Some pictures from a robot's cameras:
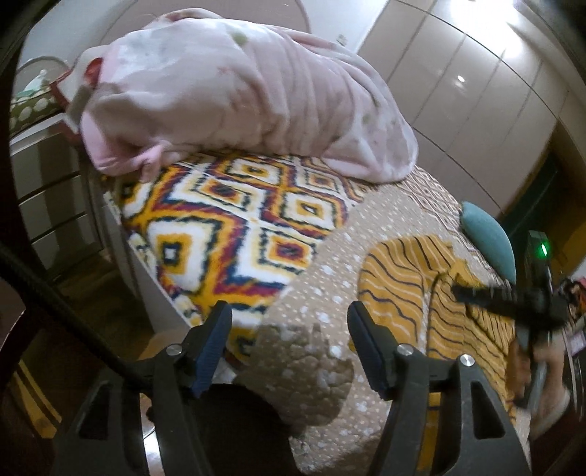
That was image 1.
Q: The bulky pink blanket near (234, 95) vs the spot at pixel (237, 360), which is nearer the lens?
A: the spot at pixel (237, 360)
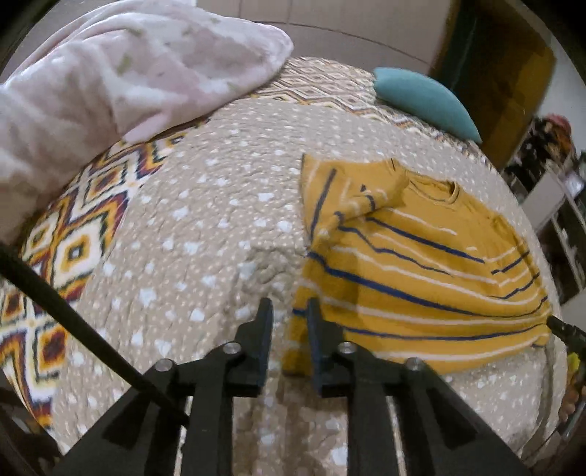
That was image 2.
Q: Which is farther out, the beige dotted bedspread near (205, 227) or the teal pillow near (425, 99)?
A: the teal pillow
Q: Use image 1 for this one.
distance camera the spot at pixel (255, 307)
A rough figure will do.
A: approximately 198 mm
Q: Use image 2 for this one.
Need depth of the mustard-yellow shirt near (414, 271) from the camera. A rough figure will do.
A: approximately 170 mm
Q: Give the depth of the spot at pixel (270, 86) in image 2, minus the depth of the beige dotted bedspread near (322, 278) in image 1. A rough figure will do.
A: 285 mm
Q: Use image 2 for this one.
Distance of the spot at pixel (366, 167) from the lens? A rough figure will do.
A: approximately 290 mm
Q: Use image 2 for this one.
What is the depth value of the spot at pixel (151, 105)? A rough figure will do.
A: approximately 253 mm
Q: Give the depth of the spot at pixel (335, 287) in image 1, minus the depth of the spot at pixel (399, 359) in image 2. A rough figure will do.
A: 110 mm
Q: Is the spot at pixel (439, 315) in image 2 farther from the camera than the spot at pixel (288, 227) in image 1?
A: no
